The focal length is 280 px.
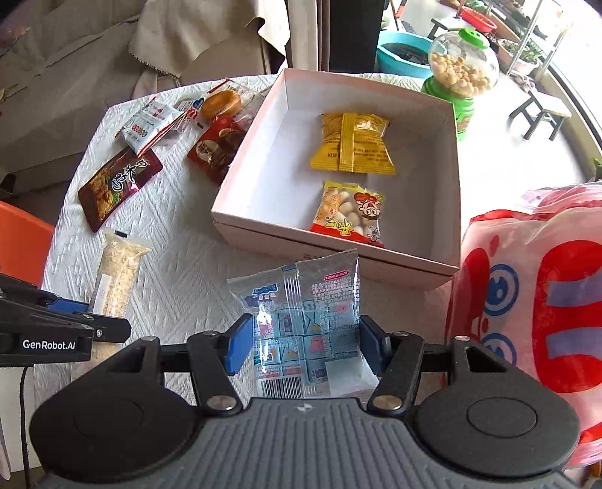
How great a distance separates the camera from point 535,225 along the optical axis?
14.1 cm

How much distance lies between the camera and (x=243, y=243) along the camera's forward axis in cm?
25.1

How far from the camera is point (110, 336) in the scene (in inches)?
5.14

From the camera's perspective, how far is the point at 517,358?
127 millimetres

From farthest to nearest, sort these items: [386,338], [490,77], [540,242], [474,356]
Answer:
[490,77]
[540,242]
[386,338]
[474,356]

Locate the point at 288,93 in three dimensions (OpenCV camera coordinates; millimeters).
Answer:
(-20, -193, 297)

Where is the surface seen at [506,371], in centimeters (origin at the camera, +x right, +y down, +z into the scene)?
(5.8, 3.4, 6.0)

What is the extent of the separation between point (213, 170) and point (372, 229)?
0.182m

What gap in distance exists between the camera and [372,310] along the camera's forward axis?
246mm

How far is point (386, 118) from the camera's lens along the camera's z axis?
0.298m

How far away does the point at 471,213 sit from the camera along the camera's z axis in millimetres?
277

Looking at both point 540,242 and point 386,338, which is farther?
point 540,242

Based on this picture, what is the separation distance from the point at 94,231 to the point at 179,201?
126 millimetres

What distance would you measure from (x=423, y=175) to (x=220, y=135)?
9.47 inches

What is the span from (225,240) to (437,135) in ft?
0.894

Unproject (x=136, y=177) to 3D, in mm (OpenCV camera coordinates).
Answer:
(-209, -95, 292)

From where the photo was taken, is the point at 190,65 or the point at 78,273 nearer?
the point at 78,273

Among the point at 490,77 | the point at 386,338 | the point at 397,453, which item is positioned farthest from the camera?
the point at 490,77

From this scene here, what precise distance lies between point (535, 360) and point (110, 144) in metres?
0.540

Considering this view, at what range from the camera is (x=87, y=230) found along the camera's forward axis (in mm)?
286

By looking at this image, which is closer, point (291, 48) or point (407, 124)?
point (407, 124)

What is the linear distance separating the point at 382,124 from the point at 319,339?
0.264m

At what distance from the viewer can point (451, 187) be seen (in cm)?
23.5
